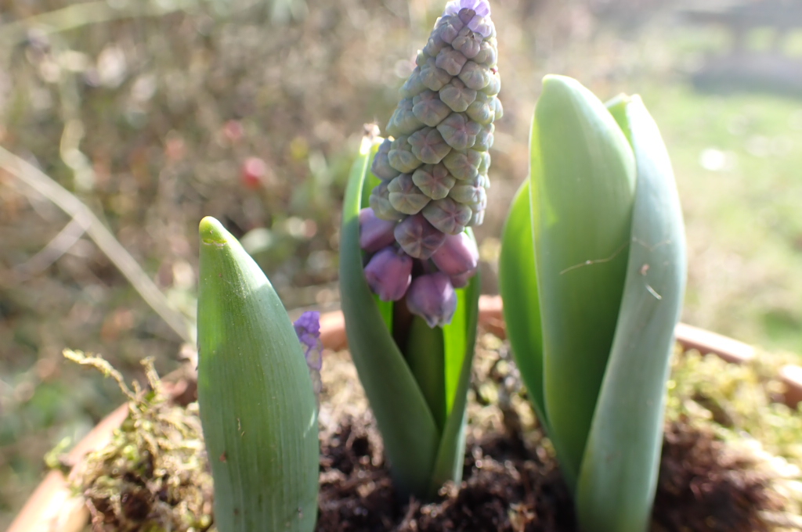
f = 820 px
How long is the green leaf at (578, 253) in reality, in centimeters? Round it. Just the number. 5
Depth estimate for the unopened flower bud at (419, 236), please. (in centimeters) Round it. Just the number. 10
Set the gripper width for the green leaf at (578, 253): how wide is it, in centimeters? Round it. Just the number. 1
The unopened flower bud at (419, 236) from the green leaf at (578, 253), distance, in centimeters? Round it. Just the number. 2
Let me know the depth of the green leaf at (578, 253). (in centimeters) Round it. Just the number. 11
